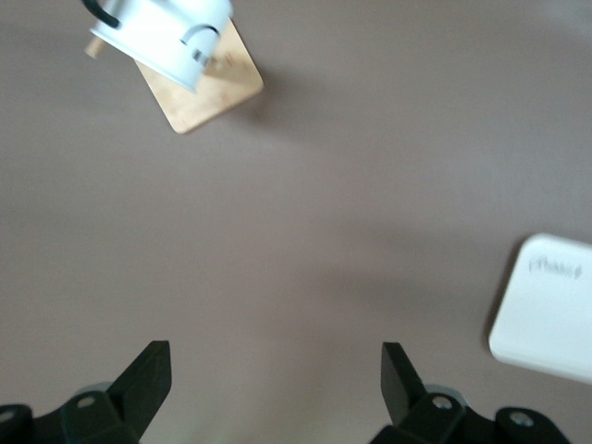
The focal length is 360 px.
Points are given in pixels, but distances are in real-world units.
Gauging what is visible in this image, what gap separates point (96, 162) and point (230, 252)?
0.870 feet

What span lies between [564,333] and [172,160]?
2.372 feet

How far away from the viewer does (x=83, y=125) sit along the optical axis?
1.899ft

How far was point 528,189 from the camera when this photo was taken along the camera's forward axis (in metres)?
0.580

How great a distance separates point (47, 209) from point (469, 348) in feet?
2.494

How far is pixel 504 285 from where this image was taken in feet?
1.978

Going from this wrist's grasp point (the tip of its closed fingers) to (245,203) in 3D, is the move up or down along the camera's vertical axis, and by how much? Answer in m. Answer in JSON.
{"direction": "up", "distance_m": 0.100}

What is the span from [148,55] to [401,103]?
399mm

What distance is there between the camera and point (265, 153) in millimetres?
580

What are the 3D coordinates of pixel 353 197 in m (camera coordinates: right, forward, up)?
(0.090, 0.587, 0.047)

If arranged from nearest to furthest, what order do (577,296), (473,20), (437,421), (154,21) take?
(437,421) → (154,21) → (473,20) → (577,296)

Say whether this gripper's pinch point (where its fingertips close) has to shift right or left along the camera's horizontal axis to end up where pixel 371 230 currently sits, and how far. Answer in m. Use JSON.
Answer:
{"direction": "right", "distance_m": 0.130}

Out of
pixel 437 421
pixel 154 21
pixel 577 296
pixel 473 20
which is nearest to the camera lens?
pixel 437 421

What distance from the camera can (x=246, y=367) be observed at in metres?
0.633

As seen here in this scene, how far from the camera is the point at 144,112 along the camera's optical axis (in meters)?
0.574

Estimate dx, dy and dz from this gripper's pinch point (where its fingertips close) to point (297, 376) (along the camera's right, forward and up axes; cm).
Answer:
(0.8, 47.0, -20.5)

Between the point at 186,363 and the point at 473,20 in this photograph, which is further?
the point at 186,363

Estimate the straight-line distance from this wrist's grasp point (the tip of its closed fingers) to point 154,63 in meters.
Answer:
0.262

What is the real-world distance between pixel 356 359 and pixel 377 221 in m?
0.246

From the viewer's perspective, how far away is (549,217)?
1.922 feet

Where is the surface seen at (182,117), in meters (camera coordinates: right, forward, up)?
(-0.184, 0.566, 0.173)

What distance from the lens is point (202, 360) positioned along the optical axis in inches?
24.92

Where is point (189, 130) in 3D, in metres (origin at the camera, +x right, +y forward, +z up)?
(-0.177, 0.577, 0.153)

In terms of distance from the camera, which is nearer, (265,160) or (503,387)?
(265,160)

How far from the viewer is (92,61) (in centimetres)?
56.5

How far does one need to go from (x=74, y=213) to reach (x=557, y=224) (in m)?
0.805
